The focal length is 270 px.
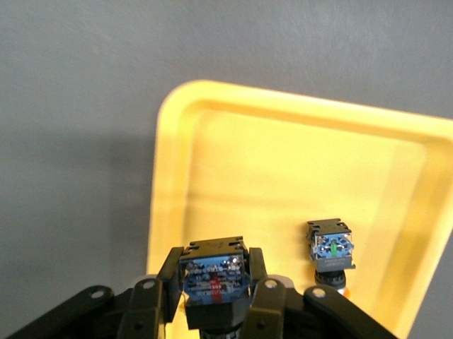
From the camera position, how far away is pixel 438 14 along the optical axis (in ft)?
0.716

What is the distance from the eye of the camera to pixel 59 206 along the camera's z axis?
272 mm

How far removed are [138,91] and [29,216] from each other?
173mm

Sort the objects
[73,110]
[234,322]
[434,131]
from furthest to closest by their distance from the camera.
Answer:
[73,110], [434,131], [234,322]

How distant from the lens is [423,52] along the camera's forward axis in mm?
226

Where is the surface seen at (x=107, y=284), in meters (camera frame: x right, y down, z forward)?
(-0.132, 0.124, 0.297)

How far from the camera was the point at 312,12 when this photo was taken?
21.9 cm

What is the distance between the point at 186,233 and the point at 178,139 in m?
0.101

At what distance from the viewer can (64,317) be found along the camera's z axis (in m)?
0.095

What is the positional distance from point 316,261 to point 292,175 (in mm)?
82

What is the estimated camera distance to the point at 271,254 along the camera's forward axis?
0.921 feet

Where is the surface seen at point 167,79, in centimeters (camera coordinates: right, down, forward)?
(-5.2, -7.9, 23.6)

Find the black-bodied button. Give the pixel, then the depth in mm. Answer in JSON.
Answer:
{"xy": [214, 283], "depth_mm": 140}

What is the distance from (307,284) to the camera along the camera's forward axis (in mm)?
291

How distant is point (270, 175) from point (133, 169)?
130 millimetres

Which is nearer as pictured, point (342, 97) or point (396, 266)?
point (342, 97)

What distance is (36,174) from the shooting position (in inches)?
10.35
